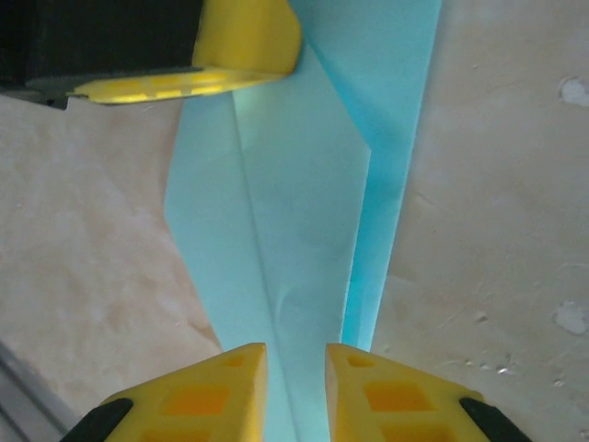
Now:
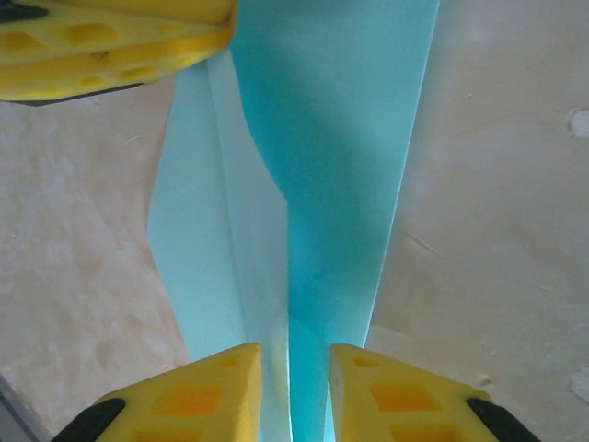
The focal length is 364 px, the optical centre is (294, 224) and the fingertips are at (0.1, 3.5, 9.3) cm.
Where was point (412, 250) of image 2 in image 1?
[419, 205]
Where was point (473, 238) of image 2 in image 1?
[474, 193]
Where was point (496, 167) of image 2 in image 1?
[496, 129]
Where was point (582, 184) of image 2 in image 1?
[570, 144]
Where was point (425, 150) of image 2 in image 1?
[434, 115]
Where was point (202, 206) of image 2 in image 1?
[220, 174]
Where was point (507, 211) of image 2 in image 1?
[505, 168]
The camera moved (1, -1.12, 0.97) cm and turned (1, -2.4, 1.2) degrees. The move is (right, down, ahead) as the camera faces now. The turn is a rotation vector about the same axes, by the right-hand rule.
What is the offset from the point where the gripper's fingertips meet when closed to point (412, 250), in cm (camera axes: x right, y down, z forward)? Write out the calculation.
In image 1: (419, 205)
Lens distortion: small
Corrected for the turn = (419, 205) rotated by (-1, 2.4, -1.2) degrees = (436, 208)
Parallax in y = 208 - 250 = -42 px
Pixels from centre = 208 - 224 = -16 px
Depth = (focal length * move down - pixels from centre * move ahead) / parallax = (364 * (-1.12) - (-16) * 0.97) / (-42) = (-407.68 - (-15.52)) / (-42) = -392.16 / (-42) = 9.3 cm
Right of the camera = (x - centre x) * depth / focal length = (412 - 294) * 9.3 / 364 = 3.0 cm
Down from the camera = (y - centre y) * depth / focal length = (250 - 224) * 9.3 / 364 = 0.7 cm
Offset = (right, down, depth) - fingertips = (3.0, 0.7, 9.3) - (0.1, 3.5, 9.3) = (2.9, -2.8, 0.0) cm
If I closed now, would that point be between the fingertips? no
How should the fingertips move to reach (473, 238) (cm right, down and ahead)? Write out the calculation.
In image 1: (474, 193)
Lens distortion: small
Corrected for the turn = (474, 193) rotated by (-1, 2.4, -1.2) degrees = (492, 195)
Parallax in y = 195 - 238 = -43 px
Pixels from centre = 195 - 224 = -29 px
Depth = (focal length * move down - pixels from centre * move ahead) / parallax = (364 * (-1.12) - (-29) * 0.97) / (-43) = (-407.68 - (-28.13)) / (-43) = -379.55 / (-43) = 8.8 cm
Right of the camera = (x - centre x) * depth / focal length = (473 - 294) * 8.8 / 364 = 4.3 cm
Down from the camera = (y - centre y) * depth / focal length = (238 - 224) * 8.8 / 364 = 0.3 cm
Offset = (right, down, depth) - fingertips = (4.3, 0.3, 8.8) - (0.1, 3.5, 9.3) = (4.2, -3.2, -0.5) cm
If I closed now, would that point be between the fingertips? no
